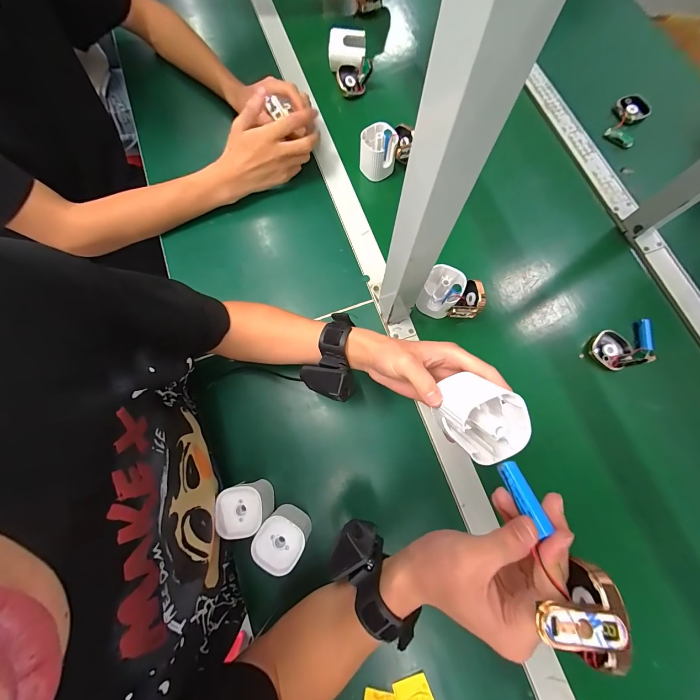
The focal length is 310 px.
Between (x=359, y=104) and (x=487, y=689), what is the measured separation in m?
0.957

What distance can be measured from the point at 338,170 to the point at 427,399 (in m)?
0.485

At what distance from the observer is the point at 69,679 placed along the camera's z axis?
0.533 ft

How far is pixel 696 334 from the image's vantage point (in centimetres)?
49.5

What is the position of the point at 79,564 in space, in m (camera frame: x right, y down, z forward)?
(-0.156, 0.123, 0.181)

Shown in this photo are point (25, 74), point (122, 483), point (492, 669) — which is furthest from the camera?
point (25, 74)

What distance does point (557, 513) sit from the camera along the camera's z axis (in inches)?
7.81

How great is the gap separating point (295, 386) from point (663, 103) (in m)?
1.131

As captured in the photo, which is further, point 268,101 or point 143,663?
point 268,101

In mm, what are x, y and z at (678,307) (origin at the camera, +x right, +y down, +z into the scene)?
(534, -69, 510)

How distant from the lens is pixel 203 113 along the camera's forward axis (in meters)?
0.724

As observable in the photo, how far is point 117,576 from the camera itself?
19.8 centimetres

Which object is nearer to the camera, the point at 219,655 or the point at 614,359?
the point at 219,655

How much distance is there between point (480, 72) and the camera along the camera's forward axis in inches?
5.89

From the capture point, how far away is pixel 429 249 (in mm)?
294

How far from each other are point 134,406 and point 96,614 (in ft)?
0.429

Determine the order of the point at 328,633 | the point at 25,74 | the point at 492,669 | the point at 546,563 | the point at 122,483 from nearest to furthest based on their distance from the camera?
the point at 546,563 → the point at 122,483 → the point at 328,633 → the point at 492,669 → the point at 25,74

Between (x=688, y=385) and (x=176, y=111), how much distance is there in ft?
3.832

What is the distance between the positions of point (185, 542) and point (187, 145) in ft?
3.065

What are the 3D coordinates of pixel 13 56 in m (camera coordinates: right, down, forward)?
(-0.494, -0.431, 0.461)

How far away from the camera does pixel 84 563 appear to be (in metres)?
0.183

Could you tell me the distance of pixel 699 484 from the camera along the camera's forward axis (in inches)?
18.71

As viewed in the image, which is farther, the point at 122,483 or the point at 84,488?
the point at 122,483
